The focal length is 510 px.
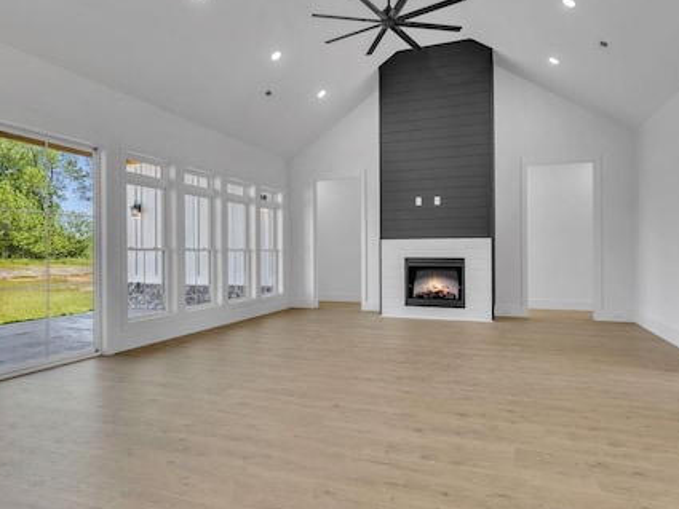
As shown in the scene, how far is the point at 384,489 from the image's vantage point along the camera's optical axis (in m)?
2.34

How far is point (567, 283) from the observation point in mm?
9497

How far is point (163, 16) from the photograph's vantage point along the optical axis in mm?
4822

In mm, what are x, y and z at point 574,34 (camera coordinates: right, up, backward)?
(2532, 2399, -5869)

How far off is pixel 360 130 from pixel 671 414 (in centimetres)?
700

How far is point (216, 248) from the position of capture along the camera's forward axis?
753 centimetres

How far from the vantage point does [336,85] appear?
825 centimetres

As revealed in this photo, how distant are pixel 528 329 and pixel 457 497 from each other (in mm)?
5411

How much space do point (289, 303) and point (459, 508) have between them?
785 centimetres

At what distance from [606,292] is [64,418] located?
7.74m

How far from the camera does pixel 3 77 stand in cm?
418

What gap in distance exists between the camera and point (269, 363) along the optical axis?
4988mm

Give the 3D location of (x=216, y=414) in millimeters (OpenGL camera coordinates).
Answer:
(-844, -1089, -3371)

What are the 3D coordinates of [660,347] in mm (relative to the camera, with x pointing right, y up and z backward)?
(3586, -1052, -6059)

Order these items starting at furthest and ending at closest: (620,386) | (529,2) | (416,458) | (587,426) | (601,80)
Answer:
(601,80)
(529,2)
(620,386)
(587,426)
(416,458)

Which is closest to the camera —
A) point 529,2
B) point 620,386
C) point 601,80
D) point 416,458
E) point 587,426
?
point 416,458

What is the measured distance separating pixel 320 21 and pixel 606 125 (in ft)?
15.7

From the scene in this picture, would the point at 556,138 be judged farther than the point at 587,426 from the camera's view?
Yes

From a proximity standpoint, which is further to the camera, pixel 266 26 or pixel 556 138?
pixel 556 138

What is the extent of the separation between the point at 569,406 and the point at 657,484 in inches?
49.5

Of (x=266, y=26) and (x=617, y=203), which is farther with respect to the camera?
(x=617, y=203)

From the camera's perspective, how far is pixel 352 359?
5.22 m

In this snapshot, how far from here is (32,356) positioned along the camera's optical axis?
15.5ft
